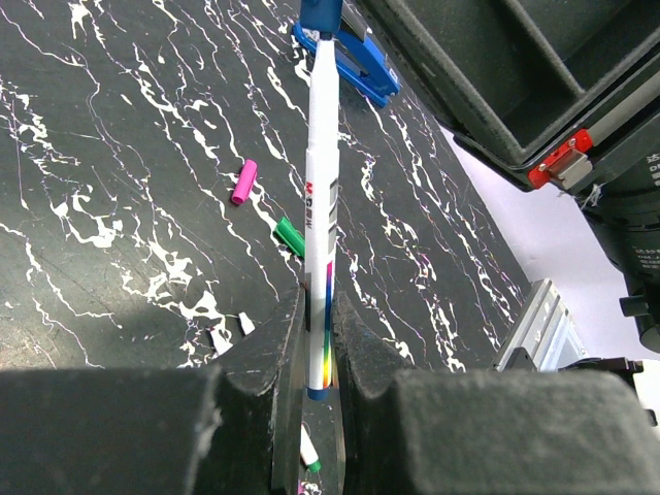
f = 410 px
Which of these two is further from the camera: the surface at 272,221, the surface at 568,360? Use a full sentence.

Between the surface at 272,221 and the surface at 568,360, the more distant from the lens is the surface at 568,360.

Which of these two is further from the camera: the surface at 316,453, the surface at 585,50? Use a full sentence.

Between the surface at 316,453 and the surface at 585,50, the more distant from the lens is the surface at 316,453.

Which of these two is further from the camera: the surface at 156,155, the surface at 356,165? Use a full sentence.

Between the surface at 156,155 and the surface at 356,165, the more distant from the lens is the surface at 356,165.

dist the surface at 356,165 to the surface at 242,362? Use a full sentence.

Taking depth into account, the surface at 356,165 and the surface at 242,362 are 406 millimeters apart.

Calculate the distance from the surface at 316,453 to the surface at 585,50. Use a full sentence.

From the surface at 316,453 to the surface at 585,50 it is 288 millimeters.

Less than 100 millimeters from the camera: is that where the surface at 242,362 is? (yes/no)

Yes.

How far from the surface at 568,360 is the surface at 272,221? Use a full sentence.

A string stretched from the surface at 272,221 to the surface at 568,360 would measure 545 millimeters.

